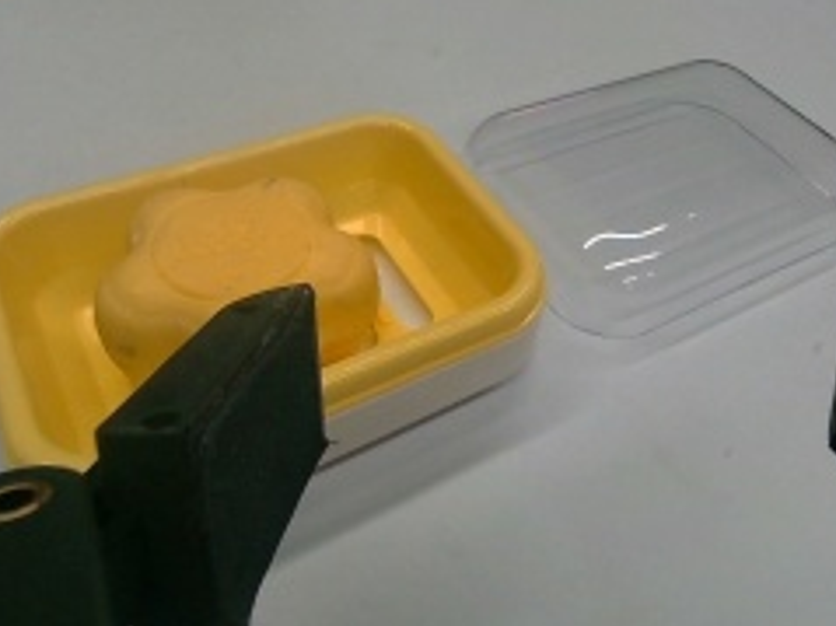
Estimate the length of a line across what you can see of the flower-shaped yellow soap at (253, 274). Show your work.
Actual size ~ 6.1 cm
Opposite edges: (100, 289), (371, 264)
Size in the image = sqrt((371 - 100)**2 + (289 - 264)**2) = 272 px
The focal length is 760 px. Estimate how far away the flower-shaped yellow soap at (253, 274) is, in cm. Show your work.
Depth = focal length * actual size / size in the image = 760 * 6.1 / 272 = 17.0 cm
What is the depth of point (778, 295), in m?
0.252
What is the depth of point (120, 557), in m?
0.065
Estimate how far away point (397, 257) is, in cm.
23.3
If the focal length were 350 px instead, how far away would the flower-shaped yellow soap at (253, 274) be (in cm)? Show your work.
Depth = focal length * actual size / size in the image = 350 * 6.1 / 272 = 7.8 cm
